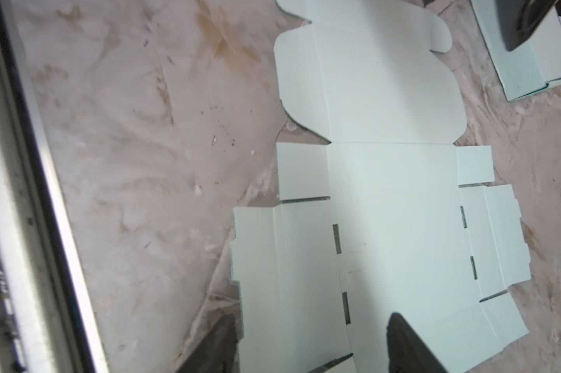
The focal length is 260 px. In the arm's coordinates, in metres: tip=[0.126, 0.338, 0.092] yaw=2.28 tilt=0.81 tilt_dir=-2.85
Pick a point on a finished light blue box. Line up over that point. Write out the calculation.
Finished light blue box: at (532, 68)
Spot straight below the gripper: (259, 296)
Error right in the image ≈ 0.300 m
Error up in the image ≈ 0.216 m
Image right, in the arm's axes = (cos(yaw), sin(yaw)) = (cos(2.28), sin(2.28)) = (-0.651, 0.759)
Image up, in the arm's axes = (-sin(yaw), cos(yaw)) = (-0.759, -0.651)
Move = error right × image right + error up × image up = 0.300 × (-0.651, 0.759) + 0.216 × (-0.759, -0.651) = (-0.359, 0.087) m
New position = tip + move = (0.126, 0.338) + (-0.359, 0.087) = (-0.233, 0.425) m
Distance to move = √((-0.359)² + 0.087²) = 0.369 m
Lined up already (within 0.02 m)? 0.369 ≥ 0.02, so no
